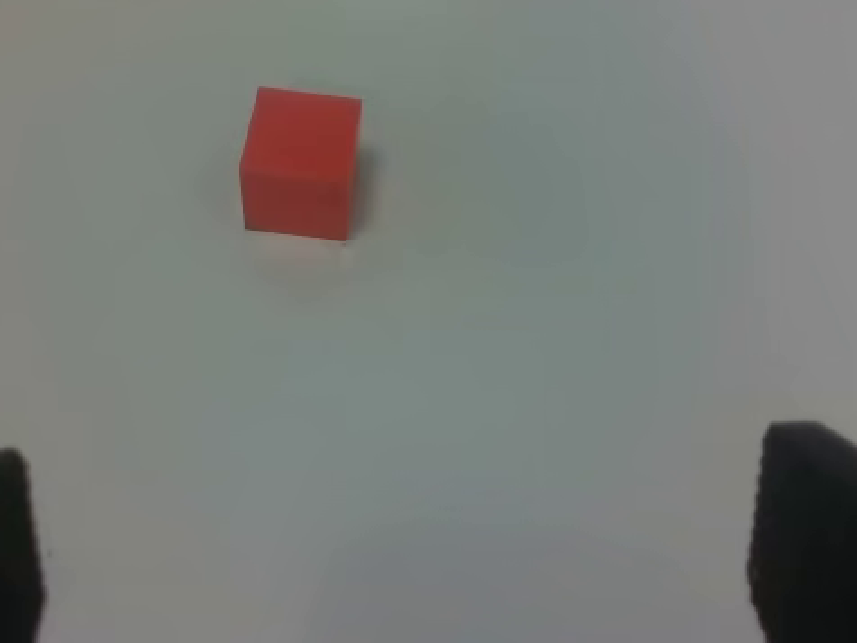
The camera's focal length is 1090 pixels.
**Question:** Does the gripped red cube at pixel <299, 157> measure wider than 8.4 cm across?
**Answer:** No

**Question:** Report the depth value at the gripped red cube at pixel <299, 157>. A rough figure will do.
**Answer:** 38 cm

